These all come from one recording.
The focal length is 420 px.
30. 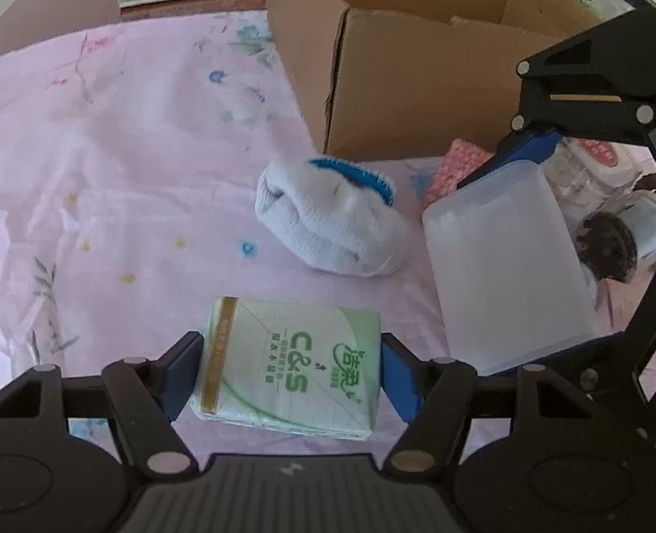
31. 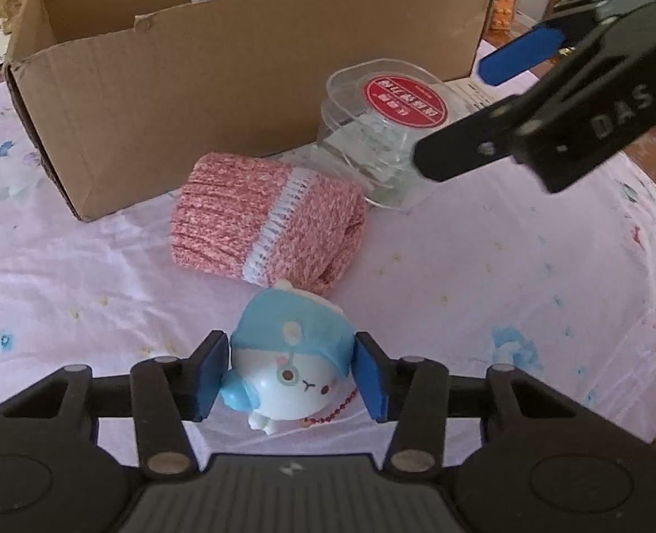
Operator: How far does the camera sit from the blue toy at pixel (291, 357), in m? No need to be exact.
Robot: ~0.13 m
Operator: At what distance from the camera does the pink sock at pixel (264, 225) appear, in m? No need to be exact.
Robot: ~0.18 m
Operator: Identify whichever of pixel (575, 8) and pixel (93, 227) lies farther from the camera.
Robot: pixel (93, 227)
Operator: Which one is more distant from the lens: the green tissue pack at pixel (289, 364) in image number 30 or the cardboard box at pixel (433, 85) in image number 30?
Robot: the cardboard box
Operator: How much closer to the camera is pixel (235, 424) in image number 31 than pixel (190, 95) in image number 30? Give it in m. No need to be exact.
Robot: 0.13 m
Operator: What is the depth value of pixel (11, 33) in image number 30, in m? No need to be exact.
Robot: ~0.34 m
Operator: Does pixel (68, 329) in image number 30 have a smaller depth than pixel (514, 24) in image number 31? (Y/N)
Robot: Y
